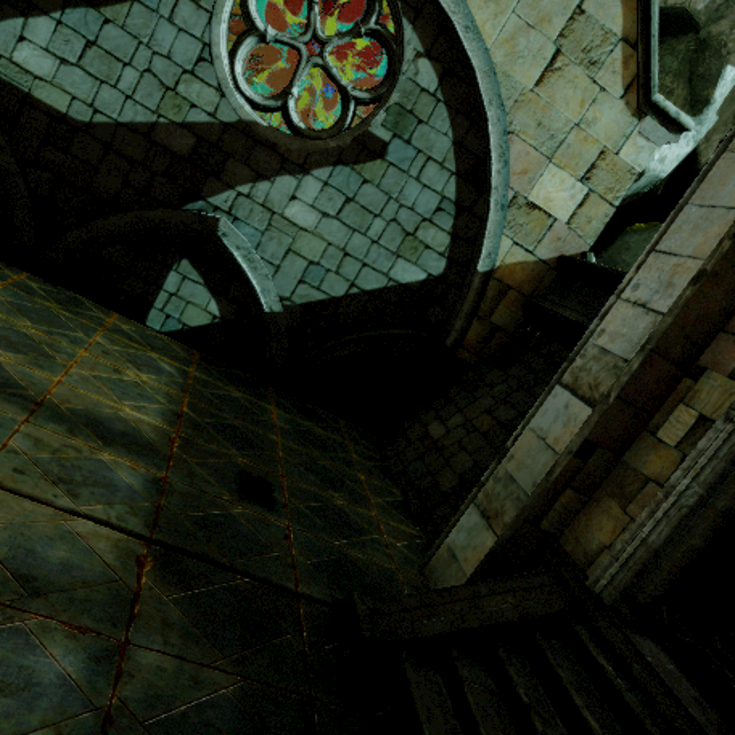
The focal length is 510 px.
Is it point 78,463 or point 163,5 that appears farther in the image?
point 163,5

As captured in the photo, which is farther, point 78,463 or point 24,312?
point 24,312

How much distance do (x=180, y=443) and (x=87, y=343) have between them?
2.10 m

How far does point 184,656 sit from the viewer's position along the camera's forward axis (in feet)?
11.6

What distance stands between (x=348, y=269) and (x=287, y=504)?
4221mm

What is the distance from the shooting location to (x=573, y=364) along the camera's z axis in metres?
5.85

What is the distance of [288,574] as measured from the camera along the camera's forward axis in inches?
194

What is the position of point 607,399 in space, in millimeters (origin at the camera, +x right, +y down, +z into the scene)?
(2240, 278, 5248)

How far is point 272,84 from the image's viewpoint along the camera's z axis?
22698 millimetres

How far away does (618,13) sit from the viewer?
8060 mm

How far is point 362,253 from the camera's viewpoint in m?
8.58

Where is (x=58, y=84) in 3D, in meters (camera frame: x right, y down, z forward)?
(-4.42, -4.05, 6.61)

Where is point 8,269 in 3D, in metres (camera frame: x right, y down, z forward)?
(-5.34, -1.46, 6.98)

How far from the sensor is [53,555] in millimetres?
3558

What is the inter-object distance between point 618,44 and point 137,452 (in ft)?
30.2

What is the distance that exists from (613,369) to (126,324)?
6653mm

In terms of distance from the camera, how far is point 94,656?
3160mm

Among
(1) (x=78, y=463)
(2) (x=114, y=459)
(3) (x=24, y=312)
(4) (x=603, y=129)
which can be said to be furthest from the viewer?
(4) (x=603, y=129)

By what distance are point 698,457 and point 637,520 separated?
0.74 m

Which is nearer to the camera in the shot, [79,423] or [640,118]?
[79,423]

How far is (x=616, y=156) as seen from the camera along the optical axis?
29.3 ft

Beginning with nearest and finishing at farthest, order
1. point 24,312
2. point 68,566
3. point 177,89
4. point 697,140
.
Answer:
point 68,566 < point 24,312 < point 177,89 < point 697,140

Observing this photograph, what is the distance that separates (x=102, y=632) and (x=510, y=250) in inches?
318
